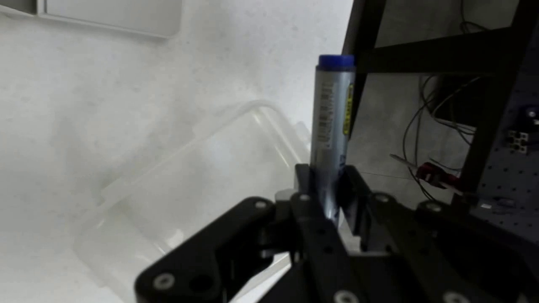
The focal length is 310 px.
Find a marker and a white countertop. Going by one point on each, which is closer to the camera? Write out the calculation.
Marker: pixel (332, 109), depth ≈ 14.4 cm
White countertop: pixel (62, 100), depth ≈ 25.6 cm
Comparison: 14.4 < 25.6
Answer: marker
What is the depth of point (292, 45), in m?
0.274
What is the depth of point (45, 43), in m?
0.244
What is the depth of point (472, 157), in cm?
51.2
